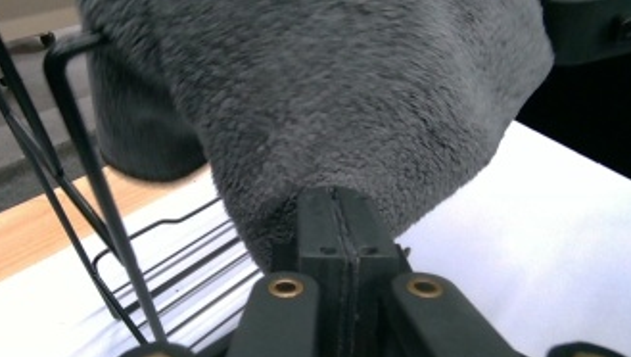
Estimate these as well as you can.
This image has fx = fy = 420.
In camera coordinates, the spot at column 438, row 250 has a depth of 15.7 inches.
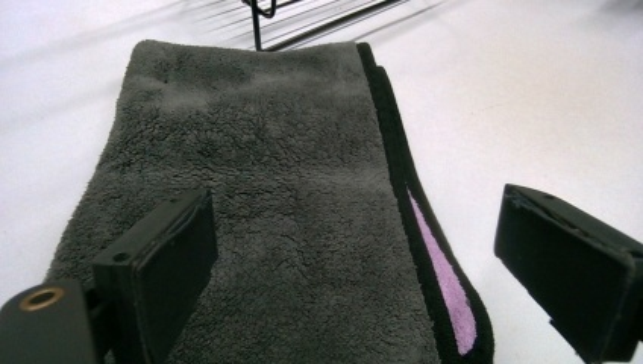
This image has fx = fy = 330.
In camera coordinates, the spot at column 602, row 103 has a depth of 9.8 inches.
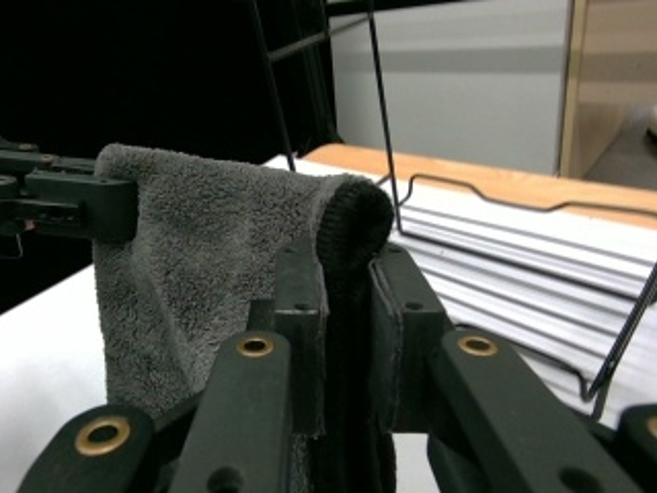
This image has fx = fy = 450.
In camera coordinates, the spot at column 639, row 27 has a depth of 45.9 inches.
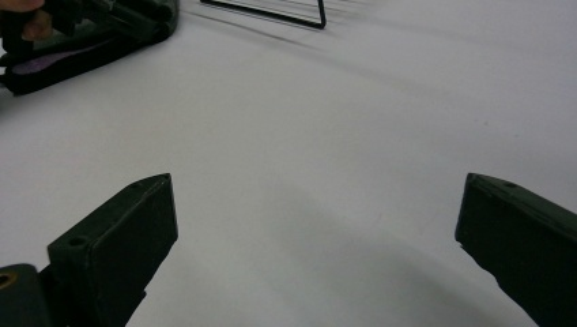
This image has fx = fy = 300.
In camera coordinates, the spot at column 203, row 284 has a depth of 5.6 inches.
